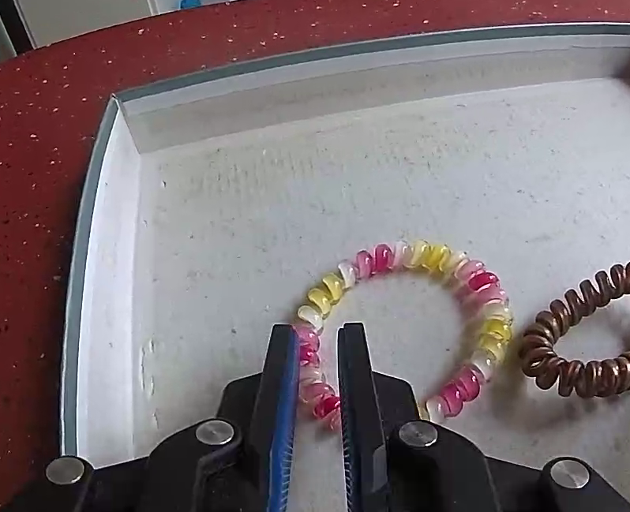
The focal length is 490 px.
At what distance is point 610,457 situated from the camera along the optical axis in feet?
0.39

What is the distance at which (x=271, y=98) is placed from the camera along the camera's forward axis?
0.20 metres

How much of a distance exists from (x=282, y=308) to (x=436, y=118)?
11.4 centimetres

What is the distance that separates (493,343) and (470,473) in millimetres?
78

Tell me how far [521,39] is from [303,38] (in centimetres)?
12.9

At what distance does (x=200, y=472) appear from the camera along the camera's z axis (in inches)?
2.76

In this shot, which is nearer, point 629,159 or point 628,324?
point 628,324

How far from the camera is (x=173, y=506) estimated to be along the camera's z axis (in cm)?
6.2

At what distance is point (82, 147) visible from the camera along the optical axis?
0.23 meters

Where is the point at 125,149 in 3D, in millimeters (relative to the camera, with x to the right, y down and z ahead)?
(-81, -45, 194)

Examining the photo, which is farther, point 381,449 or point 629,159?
point 629,159

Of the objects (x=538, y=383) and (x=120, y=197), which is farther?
(x=120, y=197)

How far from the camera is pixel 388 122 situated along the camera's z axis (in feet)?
0.69

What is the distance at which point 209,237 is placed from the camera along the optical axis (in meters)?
0.18

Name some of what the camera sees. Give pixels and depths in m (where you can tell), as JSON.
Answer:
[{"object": "brown coil hair tie", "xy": [600, 341]}, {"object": "grey tray", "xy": [103, 227], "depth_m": 0.162}, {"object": "pink-and-yellow coil bracelet", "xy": [414, 330]}]

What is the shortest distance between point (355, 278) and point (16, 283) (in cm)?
14.4

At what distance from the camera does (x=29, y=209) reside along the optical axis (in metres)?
0.21

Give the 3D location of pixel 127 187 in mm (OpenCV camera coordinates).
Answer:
(-78, -28, 192)
